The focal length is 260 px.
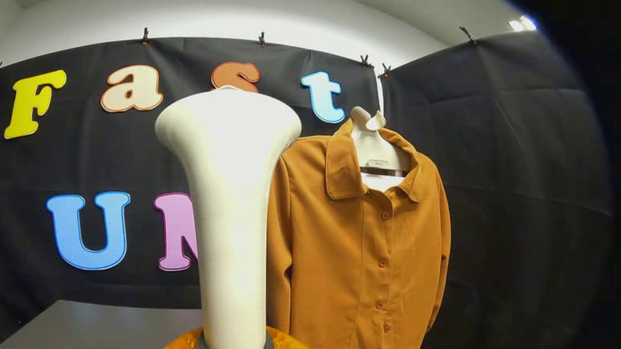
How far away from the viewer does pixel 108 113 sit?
728 millimetres

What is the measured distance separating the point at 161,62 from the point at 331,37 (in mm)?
941

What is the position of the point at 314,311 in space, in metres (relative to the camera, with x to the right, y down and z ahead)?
(0.021, 0.269, 0.400)

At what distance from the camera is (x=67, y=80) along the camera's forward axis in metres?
0.65

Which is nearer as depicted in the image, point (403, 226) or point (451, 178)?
point (403, 226)

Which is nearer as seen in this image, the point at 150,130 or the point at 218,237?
the point at 218,237

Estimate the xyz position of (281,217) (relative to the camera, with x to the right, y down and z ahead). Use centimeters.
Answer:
(-4.9, 8.3, 43.2)

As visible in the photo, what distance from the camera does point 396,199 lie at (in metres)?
0.49

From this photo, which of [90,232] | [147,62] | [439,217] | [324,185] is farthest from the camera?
[147,62]

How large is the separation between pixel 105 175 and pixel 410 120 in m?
1.36

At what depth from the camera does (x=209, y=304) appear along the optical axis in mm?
93

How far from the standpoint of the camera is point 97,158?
69.1 centimetres

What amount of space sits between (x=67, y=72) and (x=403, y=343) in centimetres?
153.6

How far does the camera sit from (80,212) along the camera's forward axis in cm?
63.2

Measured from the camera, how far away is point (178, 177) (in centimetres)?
83.1

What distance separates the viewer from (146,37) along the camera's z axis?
0.83 metres

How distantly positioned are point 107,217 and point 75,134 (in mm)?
394

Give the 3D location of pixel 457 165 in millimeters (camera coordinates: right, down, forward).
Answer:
(620, -71, 959)

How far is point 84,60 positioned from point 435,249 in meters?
1.41

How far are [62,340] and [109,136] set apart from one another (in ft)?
2.57

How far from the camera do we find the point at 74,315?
0.30m

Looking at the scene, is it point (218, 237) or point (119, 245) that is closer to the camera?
point (218, 237)

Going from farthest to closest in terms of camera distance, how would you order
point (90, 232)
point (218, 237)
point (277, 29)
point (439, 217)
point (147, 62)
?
point (277, 29), point (147, 62), point (90, 232), point (439, 217), point (218, 237)
